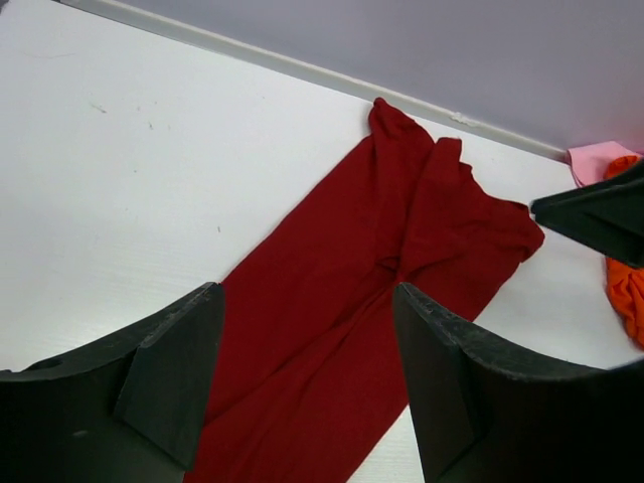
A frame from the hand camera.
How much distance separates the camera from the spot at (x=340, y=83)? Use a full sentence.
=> In camera coordinates, the spot at (x=340, y=83) has a depth of 55.7 centimeters.
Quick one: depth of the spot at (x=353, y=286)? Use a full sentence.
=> The spot at (x=353, y=286) appears at a camera distance of 43.8 centimeters.
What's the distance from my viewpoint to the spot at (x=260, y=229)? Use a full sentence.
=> The estimated depth of the spot at (x=260, y=229) from the camera is 43.2 centimeters.
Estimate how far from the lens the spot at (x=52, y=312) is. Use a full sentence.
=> The spot at (x=52, y=312) is at a depth of 34.4 centimeters.
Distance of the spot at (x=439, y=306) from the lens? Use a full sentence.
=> From the lens, the spot at (x=439, y=306) is about 11.6 centimeters away.
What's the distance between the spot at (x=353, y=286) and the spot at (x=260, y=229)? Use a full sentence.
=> A straight line from the spot at (x=353, y=286) to the spot at (x=260, y=229) would be 12.0 centimeters long.
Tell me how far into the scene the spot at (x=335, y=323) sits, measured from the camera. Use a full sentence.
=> The spot at (x=335, y=323) sits 42.1 centimeters from the camera.
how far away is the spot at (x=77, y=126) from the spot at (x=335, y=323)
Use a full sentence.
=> The spot at (x=77, y=126) lies at a distance from the spot at (x=335, y=323) of about 34.4 centimeters.
